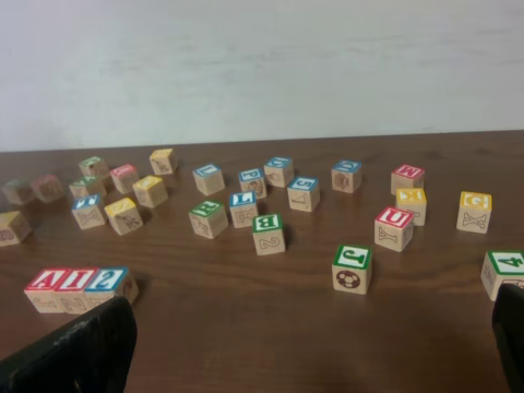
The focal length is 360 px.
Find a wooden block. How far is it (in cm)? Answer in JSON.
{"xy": [394, 218], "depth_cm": 35.5}
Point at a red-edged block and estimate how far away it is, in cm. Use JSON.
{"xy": [40, 288], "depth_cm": 31.6}
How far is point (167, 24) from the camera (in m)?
0.56
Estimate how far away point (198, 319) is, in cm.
31.0
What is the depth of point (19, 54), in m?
0.61
